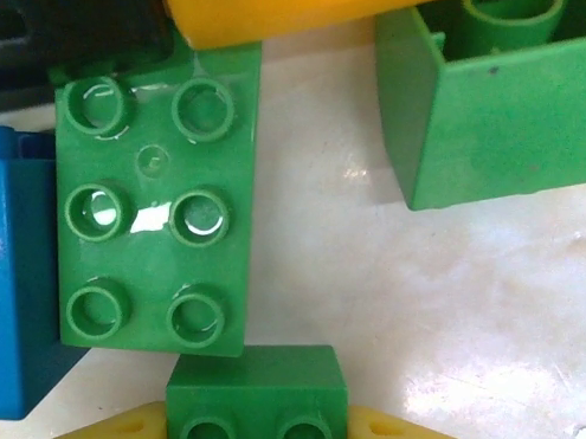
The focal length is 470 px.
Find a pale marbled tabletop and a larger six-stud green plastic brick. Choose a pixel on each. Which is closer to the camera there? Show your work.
Pale marbled tabletop: at (380, 314), depth ≈ 9.6 cm
Larger six-stud green plastic brick: at (155, 201), depth ≈ 7.3 cm
Depths: 7.3 < 9.6
Closer: larger six-stud green plastic brick
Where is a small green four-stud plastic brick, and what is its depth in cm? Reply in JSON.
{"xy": [256, 408], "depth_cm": 8.1}
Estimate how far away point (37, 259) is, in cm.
7.1
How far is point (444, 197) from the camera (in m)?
0.078
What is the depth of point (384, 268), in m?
0.094
